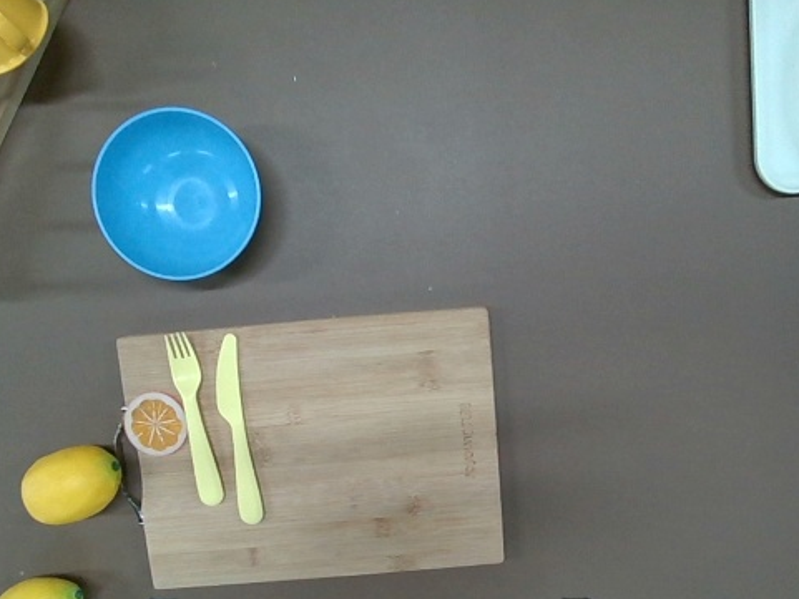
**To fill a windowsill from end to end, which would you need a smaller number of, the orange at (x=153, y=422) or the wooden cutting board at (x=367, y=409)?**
the wooden cutting board

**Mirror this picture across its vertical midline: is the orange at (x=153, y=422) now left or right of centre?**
right

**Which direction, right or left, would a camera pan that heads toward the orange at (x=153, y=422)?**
left

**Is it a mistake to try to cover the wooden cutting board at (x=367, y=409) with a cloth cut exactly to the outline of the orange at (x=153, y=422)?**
yes

